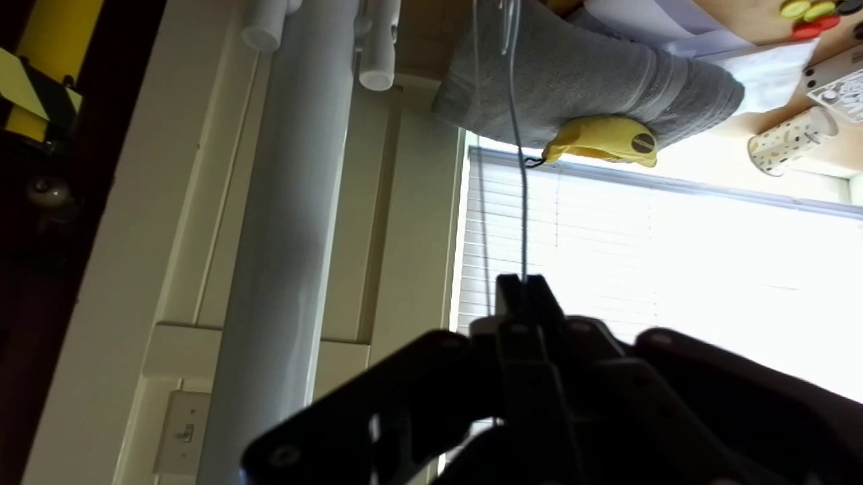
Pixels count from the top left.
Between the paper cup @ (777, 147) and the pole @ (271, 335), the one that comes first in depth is the pole.
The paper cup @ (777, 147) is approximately 6.2 cm in width.
